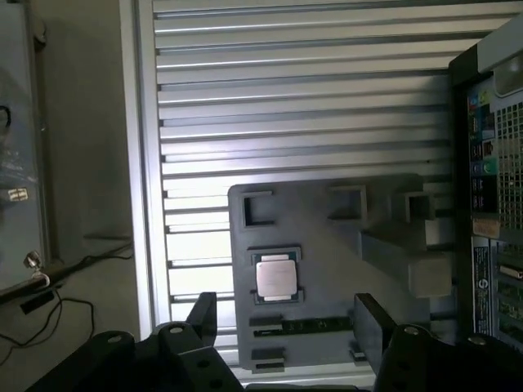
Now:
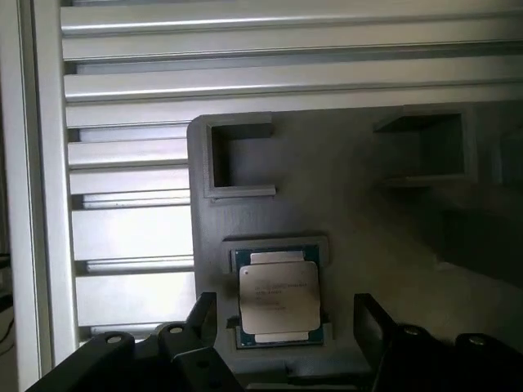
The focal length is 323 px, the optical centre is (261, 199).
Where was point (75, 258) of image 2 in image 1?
[168, 259]
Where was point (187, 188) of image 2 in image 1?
[228, 221]
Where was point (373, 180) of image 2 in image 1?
[325, 217]
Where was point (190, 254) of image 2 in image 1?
[230, 256]
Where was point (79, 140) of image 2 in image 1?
[170, 196]
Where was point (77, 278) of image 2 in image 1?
[169, 270]
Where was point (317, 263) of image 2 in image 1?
[295, 260]
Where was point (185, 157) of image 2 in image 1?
[227, 205]
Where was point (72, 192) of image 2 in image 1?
[166, 224]
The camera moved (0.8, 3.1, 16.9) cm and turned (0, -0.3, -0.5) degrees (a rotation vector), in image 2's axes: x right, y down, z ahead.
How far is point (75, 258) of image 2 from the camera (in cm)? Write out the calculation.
Match in image 1: (168, 259)
Lens distortion: small
Without the rotation = (168, 259) rotated by (0, 0.3, 0.5) degrees = (169, 258)
Disparity in x = 169 - 75 = 94 px
Pixels from centre = 169 - 261 = -92 px
Depth = (focal length * move right - pixels from centre * move ahead) / disparity = (323 * 0.8 - (-92) * 16.9) / 94 = (258.4 - (-1554.8)) / 94 = 1813.2 / 94 = 19.3 cm
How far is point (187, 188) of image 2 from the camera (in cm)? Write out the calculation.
Match in image 1: (228, 221)
Lens distortion: small
Without the rotation = (228, 221) rotated by (0, 0.3, 0.5) degrees = (230, 221)
Disparity in x = 230 - 187 = 43 px
Pixels from centre = 230 - 261 = -31 px
Depth = (focal length * move right - pixels from centre * move ahead) / disparity = (323 * 0.8 - (-31) * 16.9) / 43 = (258.4 - (-523.9)) / 43 = 782.3 / 43 = 18.2 cm
